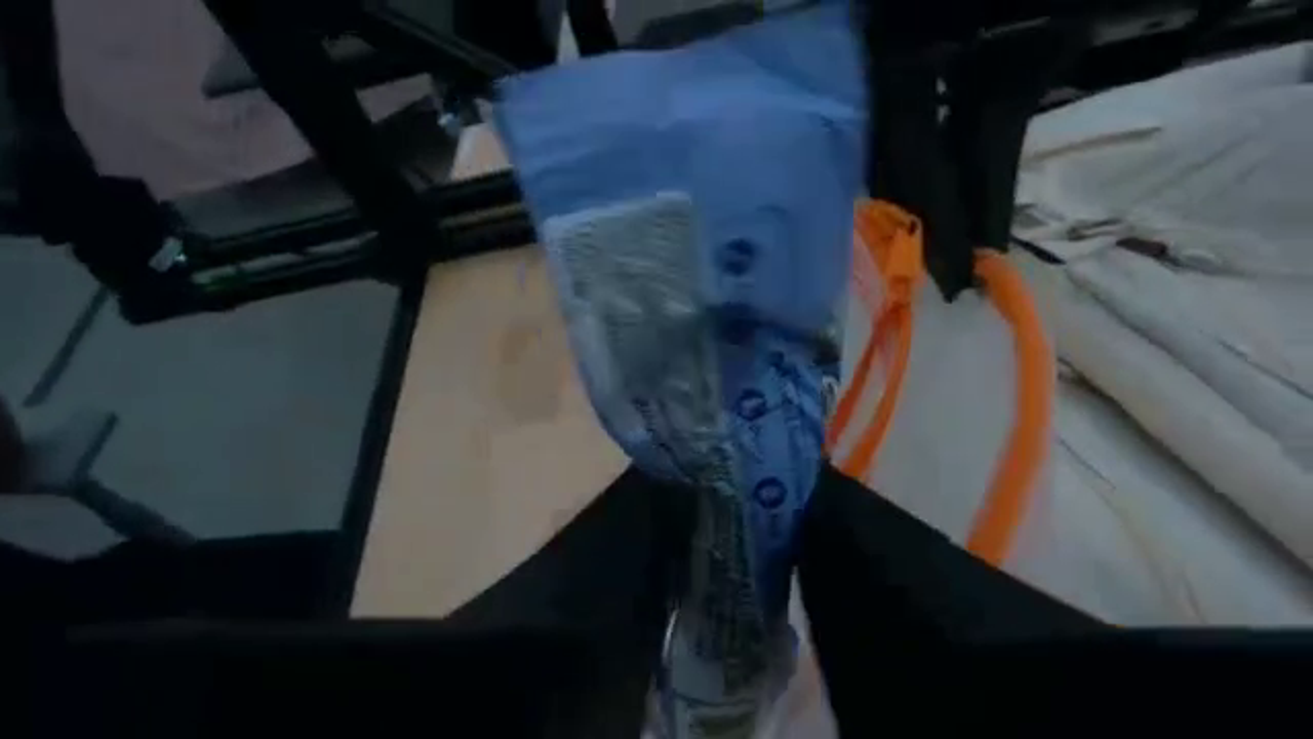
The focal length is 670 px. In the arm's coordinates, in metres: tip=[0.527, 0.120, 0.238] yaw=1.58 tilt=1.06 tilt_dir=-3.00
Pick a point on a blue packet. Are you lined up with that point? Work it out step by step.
Blue packet: at (698, 288)
Going straight down, the gripper lands at: (724, 486)
Gap right in the image ~ 0.004 m
Gap up in the image ~ 0.002 m
Image right, in the arm's axes = (cos(yaw), sin(yaw)) = (cos(1.58), sin(1.58)) = (-0.009, 1.000)
Image up, in the arm's axes = (-sin(yaw), cos(yaw)) = (-1.000, -0.009)
Move = gap right * image right + gap up * image up = 0.004 * (-0.009, 1.000) + 0.002 * (-1.000, -0.009) = (-0.002, 0.004) m
New position = tip + move = (0.527, 0.120) + (-0.002, 0.004) = (0.525, 0.124) m
Distance to move = sqrt((-0.002)**2 + 0.004**2) = 0.004 m
Lined up (within 0.02 m)? 0.004 < 0.02, so yes
